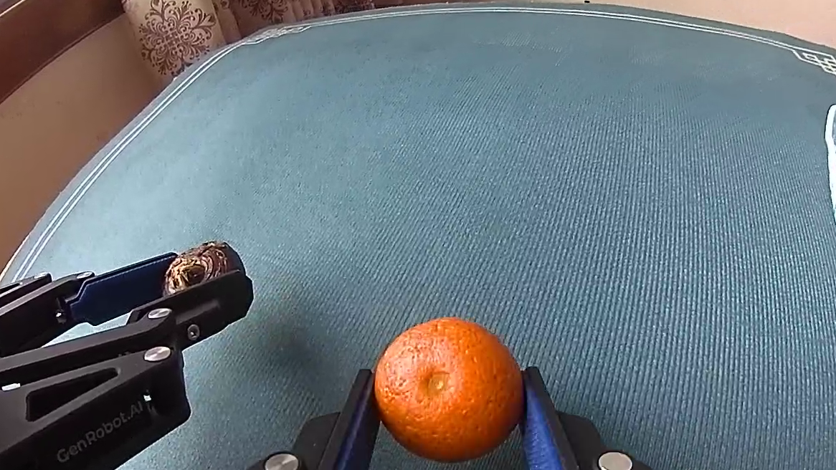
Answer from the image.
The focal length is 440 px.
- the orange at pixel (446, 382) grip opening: 3.5 cm
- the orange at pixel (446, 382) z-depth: 9.8 cm
